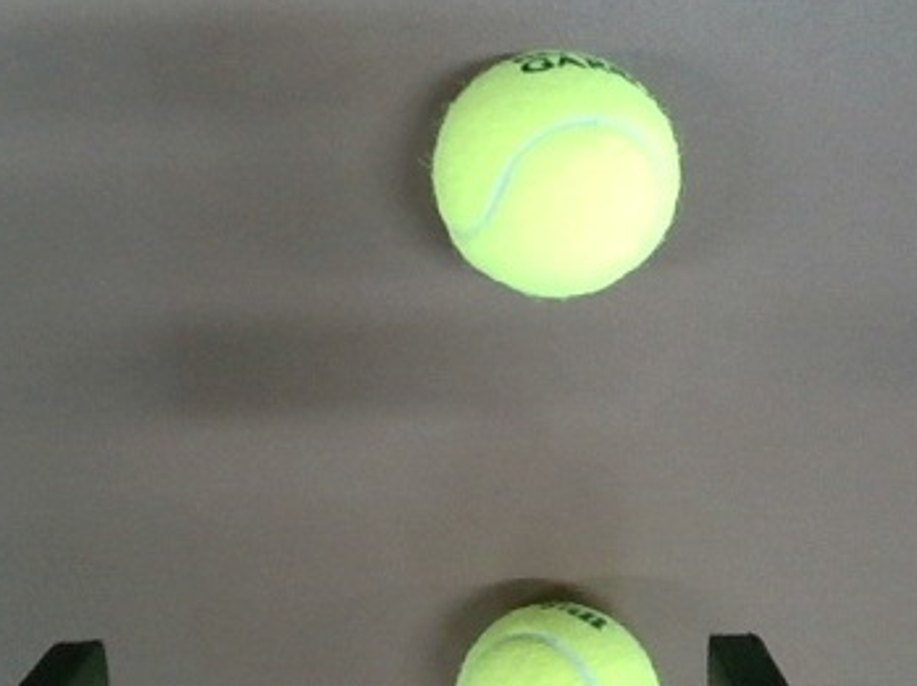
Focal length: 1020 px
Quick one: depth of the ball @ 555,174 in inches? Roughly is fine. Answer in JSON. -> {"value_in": 10}
